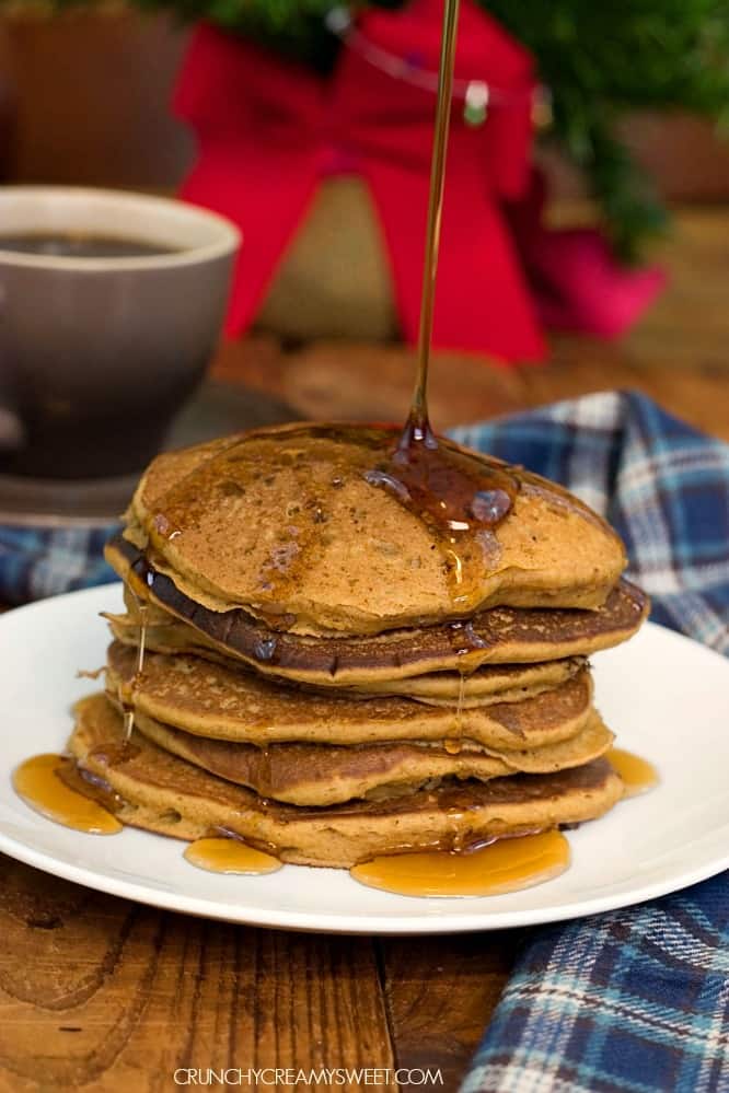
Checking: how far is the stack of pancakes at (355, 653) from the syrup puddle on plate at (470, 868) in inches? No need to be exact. Roughly 2 inches.
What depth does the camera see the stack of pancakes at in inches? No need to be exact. Close to 19 inches.
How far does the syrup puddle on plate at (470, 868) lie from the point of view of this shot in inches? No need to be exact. 20 inches from the camera.
